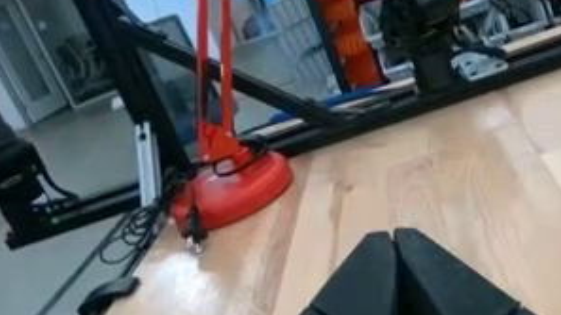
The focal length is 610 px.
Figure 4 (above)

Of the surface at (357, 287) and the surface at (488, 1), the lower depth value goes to the surface at (357, 287).
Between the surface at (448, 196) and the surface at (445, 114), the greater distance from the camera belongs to the surface at (445, 114).
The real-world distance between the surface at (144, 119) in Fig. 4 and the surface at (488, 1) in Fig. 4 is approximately 74 inches.
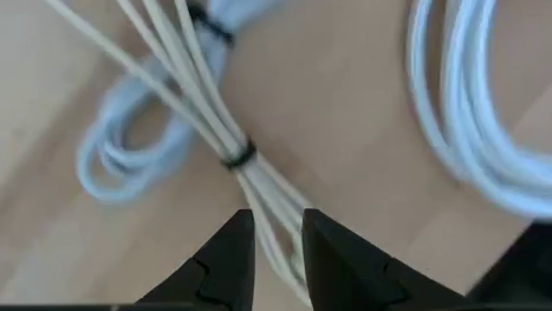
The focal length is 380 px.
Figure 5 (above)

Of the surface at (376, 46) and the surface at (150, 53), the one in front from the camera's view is the surface at (150, 53).
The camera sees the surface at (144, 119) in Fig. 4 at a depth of 31 inches.
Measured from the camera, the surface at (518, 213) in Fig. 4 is 18 inches away.
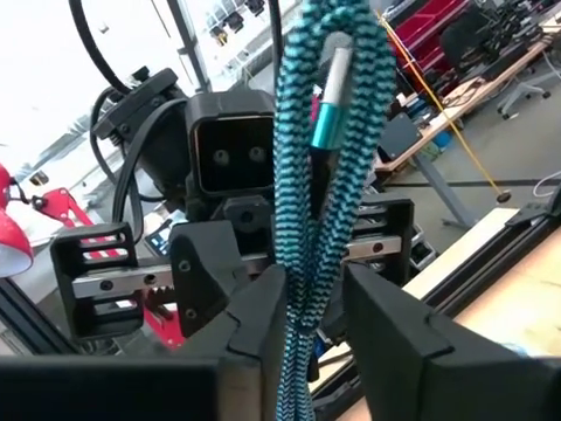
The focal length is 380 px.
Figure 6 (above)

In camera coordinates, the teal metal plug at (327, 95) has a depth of 4 inches.
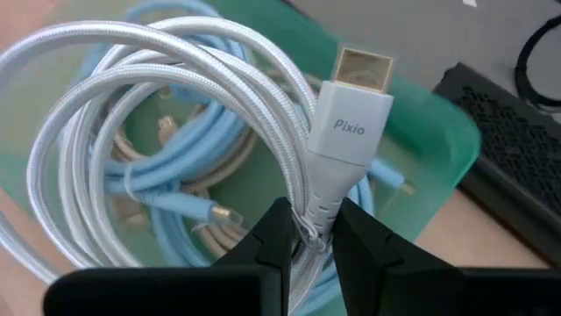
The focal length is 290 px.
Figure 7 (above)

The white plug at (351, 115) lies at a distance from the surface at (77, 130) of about 5 inches.
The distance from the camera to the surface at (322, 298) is 6 inches.
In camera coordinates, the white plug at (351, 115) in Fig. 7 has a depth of 3 inches.
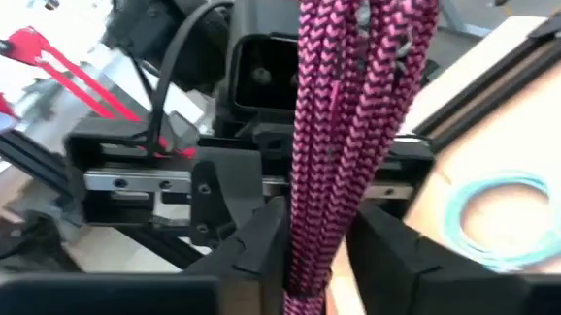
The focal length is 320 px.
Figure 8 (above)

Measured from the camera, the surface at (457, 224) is 16 inches away.
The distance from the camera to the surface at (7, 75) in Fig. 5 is 4 inches.
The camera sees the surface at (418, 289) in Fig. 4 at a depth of 3 inches.
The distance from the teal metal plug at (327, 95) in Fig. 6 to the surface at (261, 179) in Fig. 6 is 5 inches.
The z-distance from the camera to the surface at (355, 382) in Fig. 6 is 23 inches.
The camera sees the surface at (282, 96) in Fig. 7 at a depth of 4 inches.
